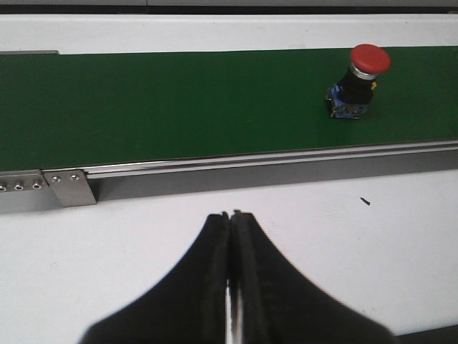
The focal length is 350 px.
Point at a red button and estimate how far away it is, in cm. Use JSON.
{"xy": [369, 57], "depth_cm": 33.3}
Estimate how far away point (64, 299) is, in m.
0.319
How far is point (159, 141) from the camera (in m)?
0.341
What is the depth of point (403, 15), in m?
0.629
